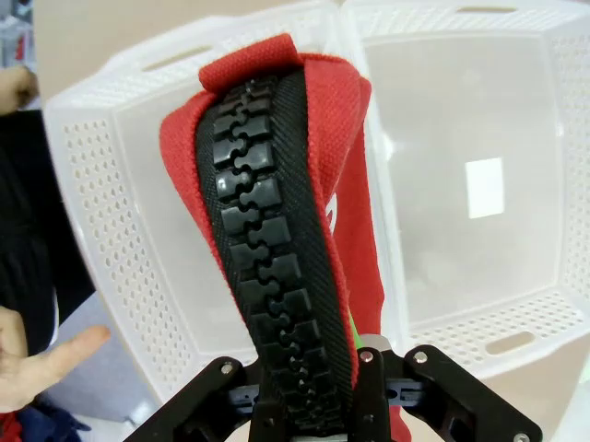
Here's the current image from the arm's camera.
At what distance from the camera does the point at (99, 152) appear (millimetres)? Somewhere near 231 millimetres.
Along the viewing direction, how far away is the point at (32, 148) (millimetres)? Depth: 354 millimetres.
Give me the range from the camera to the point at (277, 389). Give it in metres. It's about 0.077 metres away.
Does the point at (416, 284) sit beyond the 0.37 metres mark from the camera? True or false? false
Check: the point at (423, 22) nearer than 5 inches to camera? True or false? false
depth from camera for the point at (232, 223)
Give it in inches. 2.6 inches.
